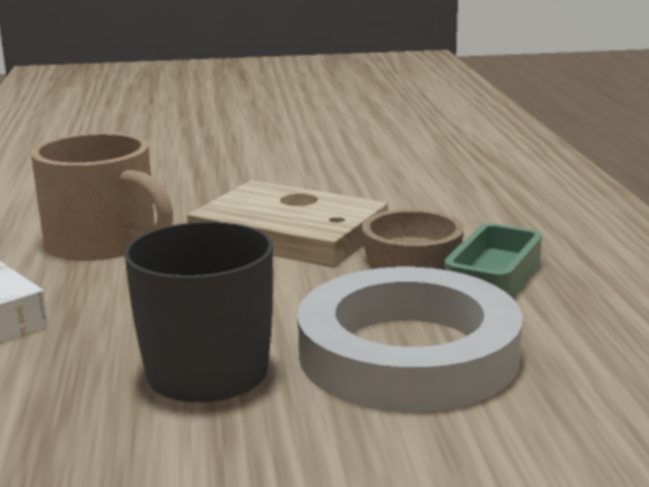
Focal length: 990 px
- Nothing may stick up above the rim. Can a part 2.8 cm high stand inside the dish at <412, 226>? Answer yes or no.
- no
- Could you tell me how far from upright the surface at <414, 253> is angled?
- around 3°
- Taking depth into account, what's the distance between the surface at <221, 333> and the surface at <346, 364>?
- around 6.0 cm
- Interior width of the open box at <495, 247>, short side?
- around 3.2 cm
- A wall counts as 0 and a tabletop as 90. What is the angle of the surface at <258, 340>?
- around 6°
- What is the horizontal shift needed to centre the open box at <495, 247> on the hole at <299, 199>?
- around 15.4 cm
